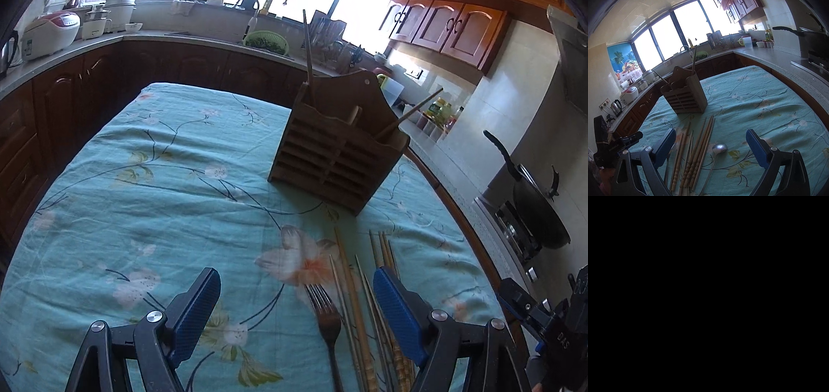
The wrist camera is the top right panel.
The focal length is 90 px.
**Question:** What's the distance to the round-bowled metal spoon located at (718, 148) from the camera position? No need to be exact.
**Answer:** In this image, the depth of the round-bowled metal spoon located at (718, 148) is roughly 8 in.

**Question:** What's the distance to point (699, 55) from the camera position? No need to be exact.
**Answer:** In this image, the depth of point (699, 55) is roughly 56 in.

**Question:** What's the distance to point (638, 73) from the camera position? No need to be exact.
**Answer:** In this image, the depth of point (638, 73) is roughly 66 in.

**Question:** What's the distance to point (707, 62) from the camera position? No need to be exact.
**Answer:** In this image, the depth of point (707, 62) is roughly 49 in.

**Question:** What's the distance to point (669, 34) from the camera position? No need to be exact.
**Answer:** In this image, the depth of point (669, 34) is roughly 58 in.

